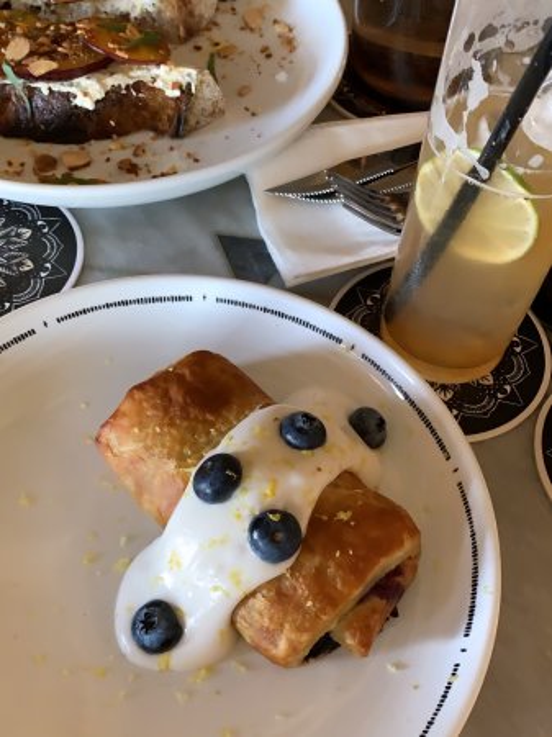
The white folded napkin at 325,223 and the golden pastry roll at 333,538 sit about 20.8 cm from each other.
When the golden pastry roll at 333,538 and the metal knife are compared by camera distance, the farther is the metal knife.
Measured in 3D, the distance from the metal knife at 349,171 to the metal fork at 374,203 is 3.2 cm.
